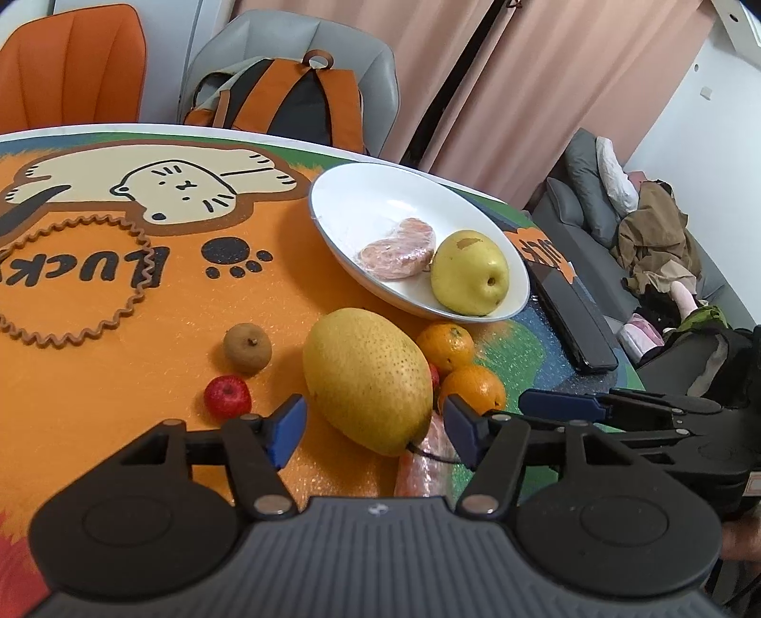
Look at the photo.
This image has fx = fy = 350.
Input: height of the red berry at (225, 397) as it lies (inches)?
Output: 0.8
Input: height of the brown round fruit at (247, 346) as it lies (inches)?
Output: 1.0
